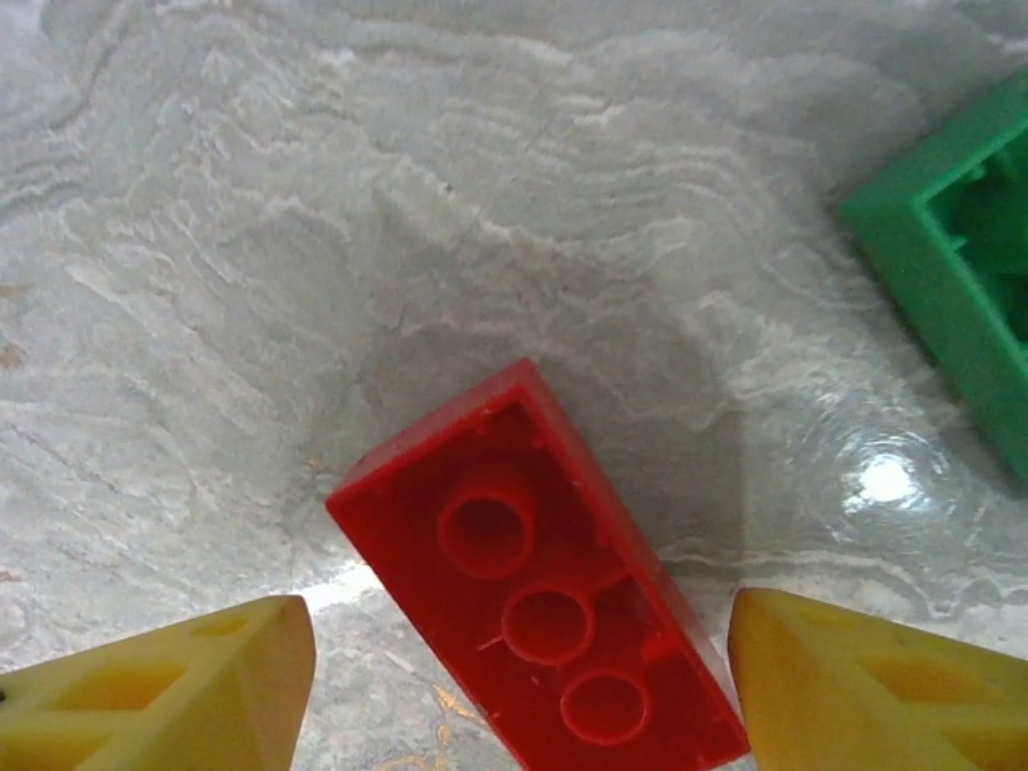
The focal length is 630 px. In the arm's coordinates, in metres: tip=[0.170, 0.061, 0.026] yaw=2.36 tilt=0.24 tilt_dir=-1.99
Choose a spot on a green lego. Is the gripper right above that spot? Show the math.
Green lego: pixel (956, 273)
Spot straight below the gripper: (523, 623)
Gap right in the picture ≈ 0.057 m
Gap up in the picture ≈ 0.051 m
Picture right, in the arm's axes = (cos(yaw), sin(yaw)) = (cos(2.36), sin(2.36)) = (-0.710, 0.704)
Picture up, in the arm's axes = (-sin(yaw), cos(yaw)) = (-0.704, -0.710)
Move = gap right × picture right + gap up × picture up = 0.057 × (-0.710, 0.704) + 0.051 × (-0.704, -0.710) = (-0.076, 0.004) m
New position = tip + move = (0.170, 0.061) + (-0.076, 0.004) = (0.094, 0.065) m
Distance to move = √((-0.076)² + 0.004²) = 0.076 m
Lined up (within 0.02 m)? 0.076 ≥ 0.02, so no
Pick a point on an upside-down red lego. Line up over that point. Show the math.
Upside-down red lego: pixel (546, 611)
Spot straight below the gripper: (523, 623)
Gap right in the picture ≈ 0.004 m
Gap up in the picture ≈ 0.006 m
Picture right, in the arm's axes = (cos(yaw), sin(yaw)) = (cos(2.36), sin(2.36)) = (-0.710, 0.704)
Picture up, in the arm's axes = (-sin(yaw), cos(yaw)) = (-0.704, -0.710)
Move = gap right × picture right + gap up × picture up = 0.004 × (-0.710, 0.704) + 0.006 × (-0.704, -0.710) = (-0.007, -0.001) m
New position = tip + move = (0.170, 0.061) + (-0.007, -0.001) = (0.163, 0.060) m
Distance to move = √((-0.007)² + (-0.001)²) = 0.007 m
Lined up before moving (within 0.02 m)? 0.007 < 0.02, so yes
